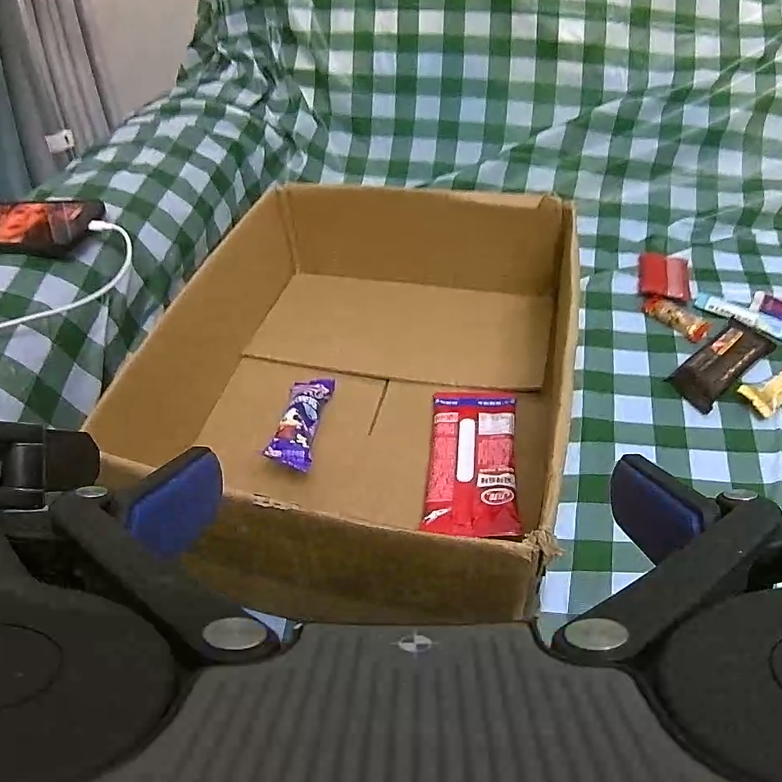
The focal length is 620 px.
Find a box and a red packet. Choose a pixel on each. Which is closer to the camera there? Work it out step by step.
Box: pixel (397, 293), depth ≈ 57.6 cm
Red packet: pixel (470, 467), depth ≈ 39.8 cm
Compare the depths: 39.8 < 57.6
Closer: red packet
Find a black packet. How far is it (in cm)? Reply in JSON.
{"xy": [707, 371], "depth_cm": 47.9}
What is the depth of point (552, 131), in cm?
69.4
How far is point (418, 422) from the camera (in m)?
0.450
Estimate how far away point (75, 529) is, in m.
0.074
